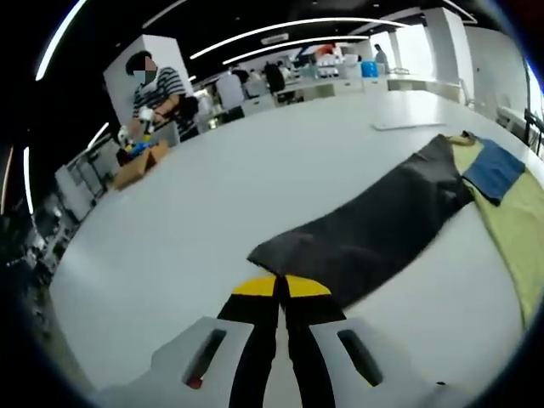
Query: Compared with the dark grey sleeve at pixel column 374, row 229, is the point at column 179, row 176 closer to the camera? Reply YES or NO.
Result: NO.
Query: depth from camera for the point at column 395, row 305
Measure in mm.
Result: Somewhere near 112 mm.
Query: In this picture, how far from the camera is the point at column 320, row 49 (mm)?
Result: Estimated at 4287 mm.
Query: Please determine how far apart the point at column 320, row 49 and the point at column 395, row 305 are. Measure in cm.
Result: approx 670.0 cm
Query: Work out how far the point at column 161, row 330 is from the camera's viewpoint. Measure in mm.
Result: Its depth is about 141 mm.
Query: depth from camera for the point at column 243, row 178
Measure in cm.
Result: The depth is 35.9 cm.
